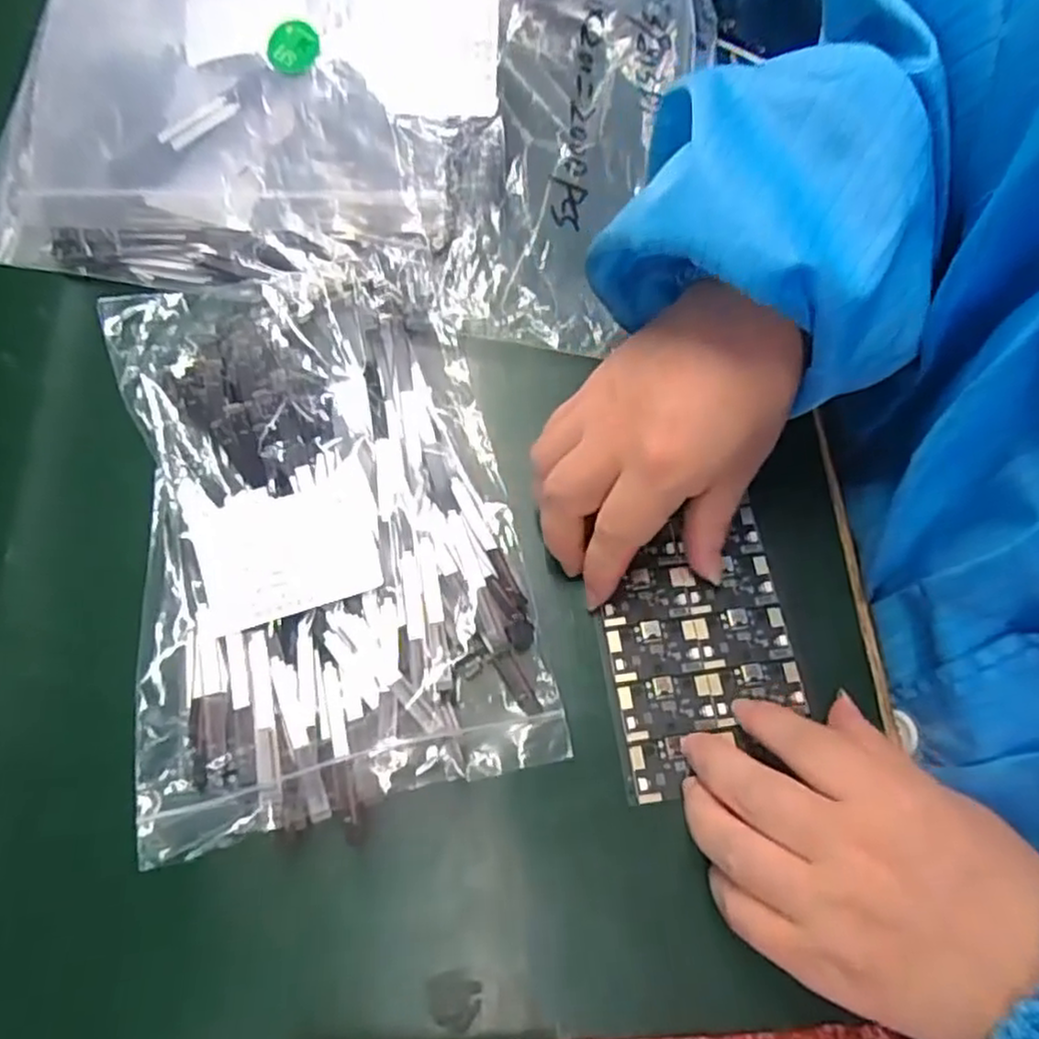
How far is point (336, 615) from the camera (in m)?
0.283
